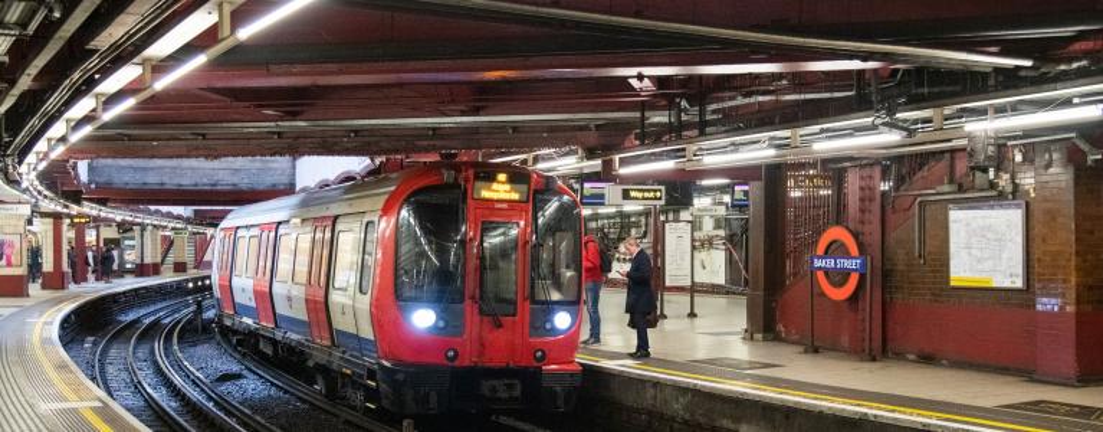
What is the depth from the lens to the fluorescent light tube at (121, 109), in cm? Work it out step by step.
Edge pixels: (101, 119), (135, 98)
Real size across the view ≈ 33.2 cm
Apparent size = √((135 − 101)² + (119 − 98)²) = 40 px
Focal length ≈ 1000 px
Depth = focal length × real size ÷ apparent size = 1000 × 33.2 ÷ 40 = 830.0 cm
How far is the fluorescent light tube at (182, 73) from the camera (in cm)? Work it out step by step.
Edge pixels: (154, 88), (206, 55)
Real size across the view ≈ 40.8 cm
Apparent size = √((206 − 154)² + (88 − 55)²) = 62 px
Depth = focal length × real size ÷ apparent size = 1000 × 40.8 ÷ 62 = 658.1 cm
